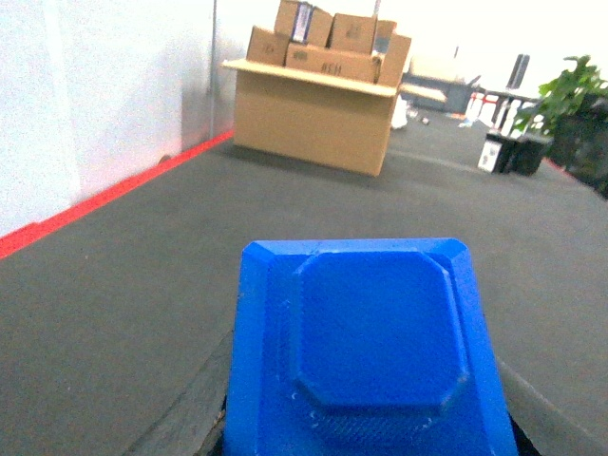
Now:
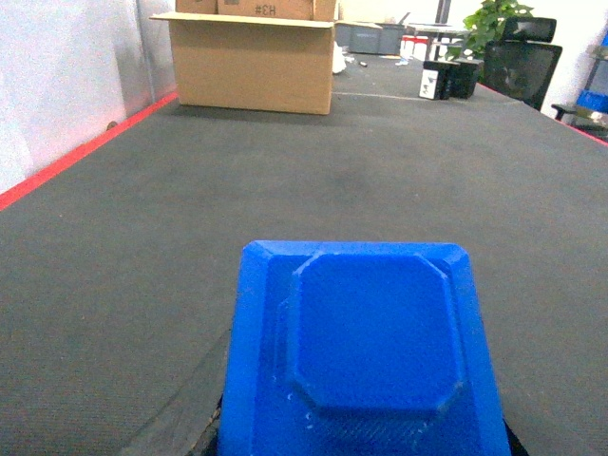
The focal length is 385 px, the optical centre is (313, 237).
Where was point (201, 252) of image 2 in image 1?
[210, 324]
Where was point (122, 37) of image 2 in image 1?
[191, 76]
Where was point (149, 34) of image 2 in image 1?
[219, 75]
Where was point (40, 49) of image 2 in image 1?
[111, 88]
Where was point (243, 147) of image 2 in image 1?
[284, 202]
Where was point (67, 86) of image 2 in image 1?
[130, 121]
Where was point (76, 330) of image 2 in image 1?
[58, 400]
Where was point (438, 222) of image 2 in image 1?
hidden
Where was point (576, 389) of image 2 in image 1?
out of view
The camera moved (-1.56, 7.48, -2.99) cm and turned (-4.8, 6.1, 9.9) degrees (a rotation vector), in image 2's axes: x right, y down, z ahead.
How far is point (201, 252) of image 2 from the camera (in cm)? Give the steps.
In image 1: (210, 324)
Lens distortion: small
With the camera's turn undone = (210, 324) rotated by (4.8, -6.1, -9.9) degrees = (181, 313)
Disparity in y = 313 - 252 = 61 px
Pixels from centre = 313 - 237 = 76 px
Depth = (focal length · move down - pixels from centre · move ahead) / disparity = (385 · 7.48 - 76 · (-2.99)) / 61 = (2879.8 - (-227.24)) / 61 = 3107.04 / 61 = 50.9 cm
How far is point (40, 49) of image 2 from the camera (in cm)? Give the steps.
In image 1: (111, 88)
Lens distortion: small
With the camera's turn undone = (111, 88) rotated by (4.8, -6.1, -9.9) degrees = (18, 83)
Disparity in y = 83 - 49 = 34 px
Pixels from centre = 83 - 237 = -154 px
Depth = (focal length · move down - pixels from centre · move ahead) / disparity = (385 · 7.48 - (-154) · (-2.99)) / 34 = (2879.8 - 460.46) / 34 = 2419.34 / 34 = 71.2 cm
